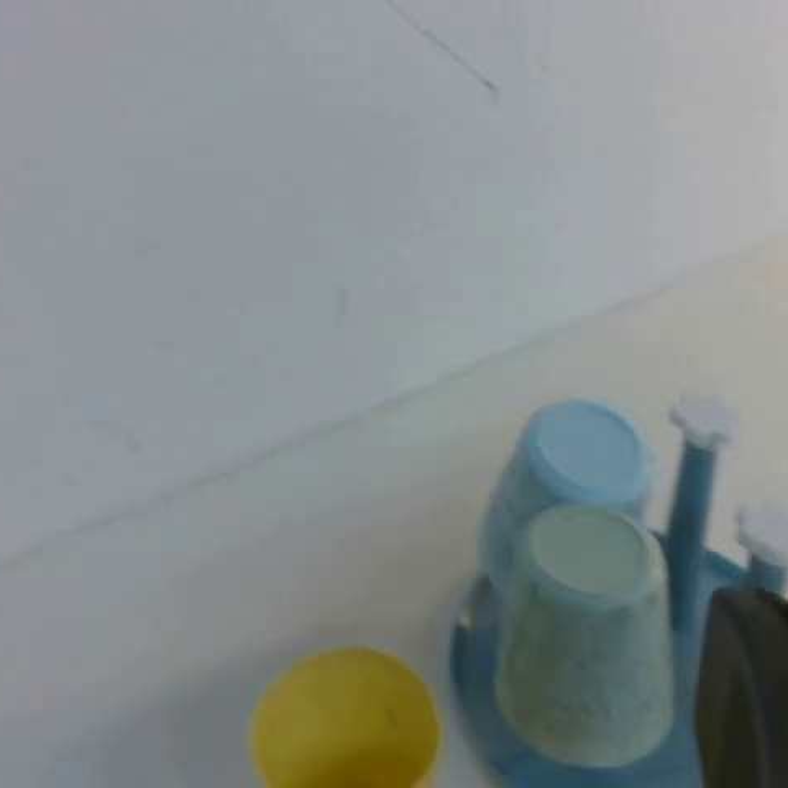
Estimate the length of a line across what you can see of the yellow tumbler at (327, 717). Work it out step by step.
Real size ≈ 7.9 cm
Endpoints: (253, 717), (437, 717)
Size in pixels = 437 - 253 = 184 px
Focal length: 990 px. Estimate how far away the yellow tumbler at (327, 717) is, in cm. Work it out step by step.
Distance from the camera = focal length × real size / size in pixels = 990 × 7.9 / 184 = 42.5 cm
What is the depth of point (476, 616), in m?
0.562
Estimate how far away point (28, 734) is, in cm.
52.7
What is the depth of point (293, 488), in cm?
65.4
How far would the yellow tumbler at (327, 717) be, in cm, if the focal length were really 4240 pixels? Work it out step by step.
Distance from the camera = focal length × real size / size in pixels = 4240 × 7.9 / 184 = 182.0 cm
